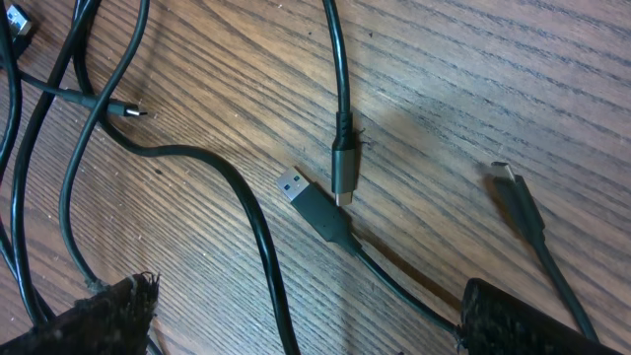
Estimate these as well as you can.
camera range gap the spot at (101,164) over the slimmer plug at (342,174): 0.047 metres
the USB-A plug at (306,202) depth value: 0.147 metres
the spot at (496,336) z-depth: 0.079 metres
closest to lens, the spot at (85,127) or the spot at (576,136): the spot at (576,136)
